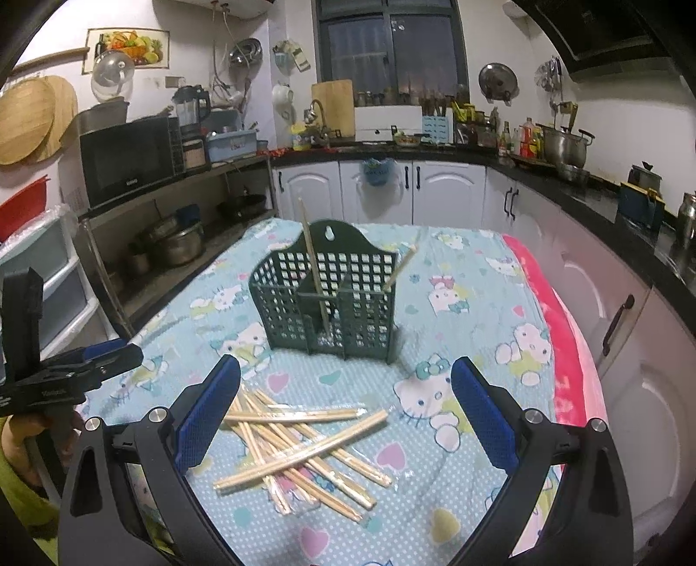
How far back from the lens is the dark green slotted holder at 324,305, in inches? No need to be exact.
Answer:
around 12 in
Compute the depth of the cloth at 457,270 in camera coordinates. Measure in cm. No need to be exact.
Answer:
around 51 cm
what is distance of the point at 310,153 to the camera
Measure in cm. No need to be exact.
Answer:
around 140 cm
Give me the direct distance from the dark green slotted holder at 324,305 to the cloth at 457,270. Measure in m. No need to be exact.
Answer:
around 0.32 m
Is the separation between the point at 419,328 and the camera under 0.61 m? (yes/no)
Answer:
yes
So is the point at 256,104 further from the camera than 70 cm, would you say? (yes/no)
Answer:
yes
